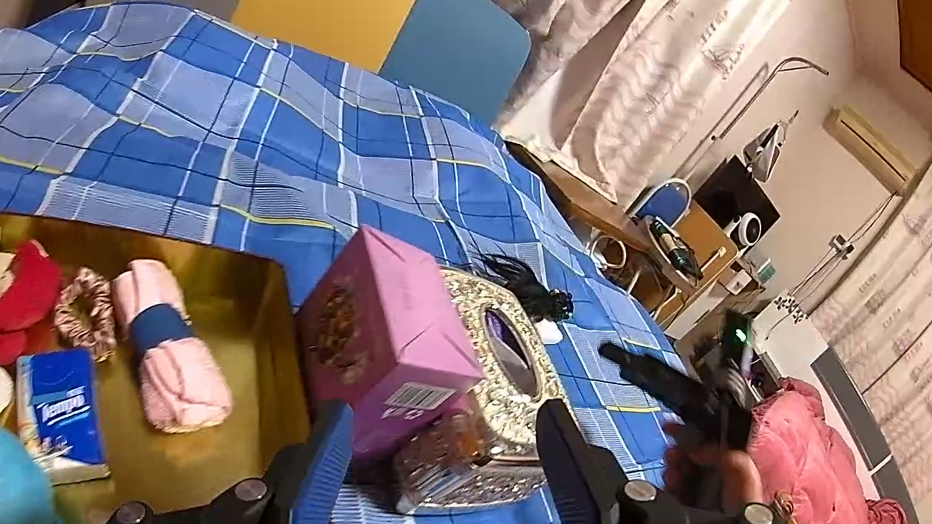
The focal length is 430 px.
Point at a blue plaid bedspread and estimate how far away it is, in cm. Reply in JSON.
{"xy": [151, 118], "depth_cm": 41.7}
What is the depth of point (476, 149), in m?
0.805
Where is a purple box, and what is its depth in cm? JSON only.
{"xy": [385, 346], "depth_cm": 20.0}
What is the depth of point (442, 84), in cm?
100.4
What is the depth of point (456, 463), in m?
0.230
